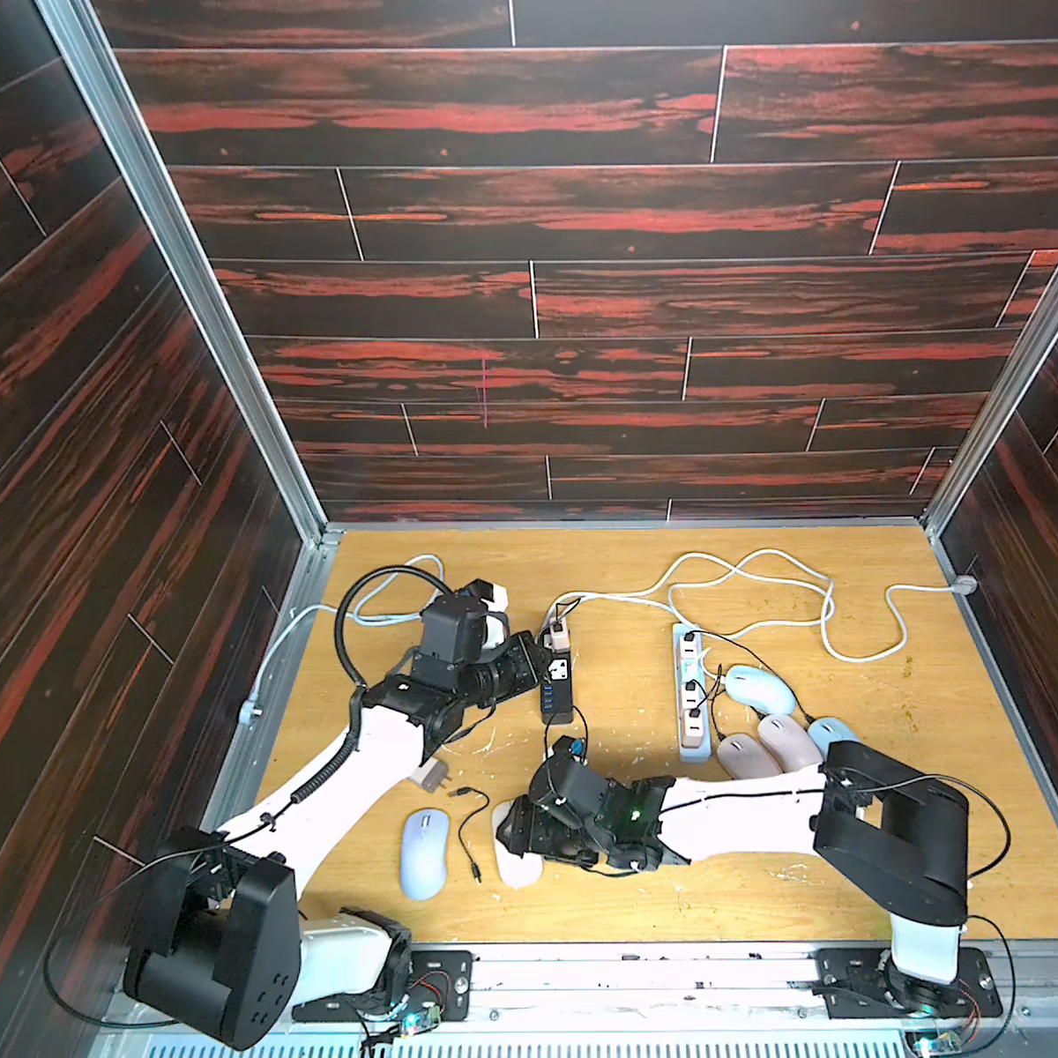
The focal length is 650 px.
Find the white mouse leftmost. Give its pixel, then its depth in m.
(425, 831), 0.838 m
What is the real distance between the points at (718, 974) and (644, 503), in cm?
76.9
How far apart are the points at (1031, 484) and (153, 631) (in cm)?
127.7
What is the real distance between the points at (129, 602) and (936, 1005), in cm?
98.8
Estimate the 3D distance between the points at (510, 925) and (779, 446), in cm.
84.1
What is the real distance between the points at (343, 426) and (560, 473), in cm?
37.4
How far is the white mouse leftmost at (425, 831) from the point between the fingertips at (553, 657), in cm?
27.9
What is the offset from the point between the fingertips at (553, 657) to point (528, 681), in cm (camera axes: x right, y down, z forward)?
-2.2, 1.6, -10.5
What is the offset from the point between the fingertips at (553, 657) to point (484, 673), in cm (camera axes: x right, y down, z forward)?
-6.7, 0.3, -13.6
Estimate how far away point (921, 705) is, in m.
0.987
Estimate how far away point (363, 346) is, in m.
0.977
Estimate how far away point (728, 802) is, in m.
0.568
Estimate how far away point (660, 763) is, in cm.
92.8
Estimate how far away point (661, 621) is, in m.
1.089
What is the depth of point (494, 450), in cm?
111.3
